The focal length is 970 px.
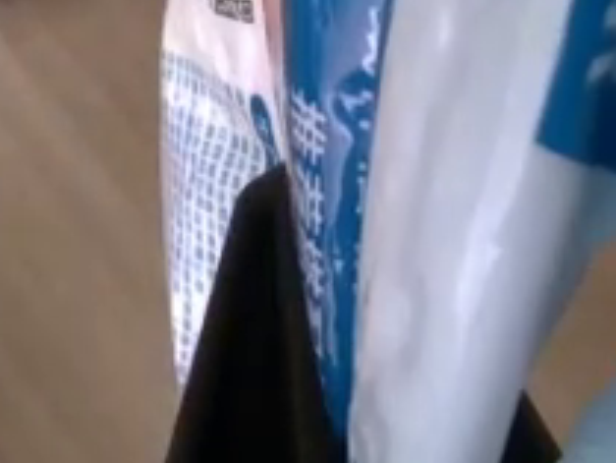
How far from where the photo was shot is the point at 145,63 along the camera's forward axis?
0.538 m

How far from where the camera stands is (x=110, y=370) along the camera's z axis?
1.602 ft

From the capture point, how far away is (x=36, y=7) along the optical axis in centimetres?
52.8

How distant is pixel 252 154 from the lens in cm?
12.1

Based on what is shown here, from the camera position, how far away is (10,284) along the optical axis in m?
0.483

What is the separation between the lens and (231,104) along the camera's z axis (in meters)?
0.125

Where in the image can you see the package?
(478, 54)
